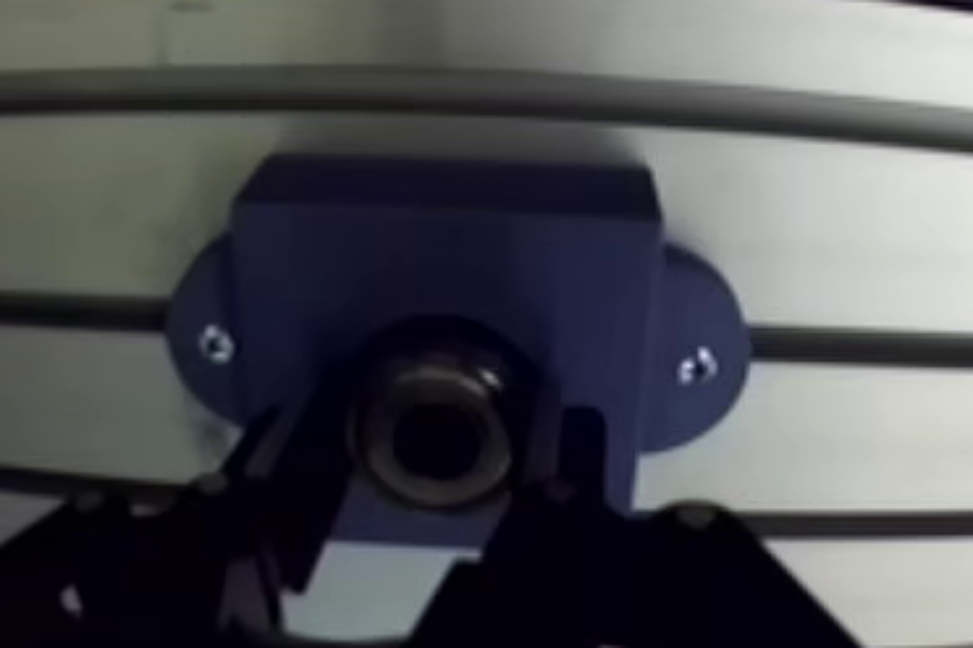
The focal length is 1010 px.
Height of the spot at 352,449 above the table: 1.5 in
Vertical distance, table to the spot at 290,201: 1.0 in
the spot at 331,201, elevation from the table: 0.9 in
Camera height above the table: 7.2 in
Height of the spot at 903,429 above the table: 0.0 in
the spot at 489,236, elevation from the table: 1.0 in
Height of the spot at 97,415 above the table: 0.0 in
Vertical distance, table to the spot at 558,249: 1.0 in
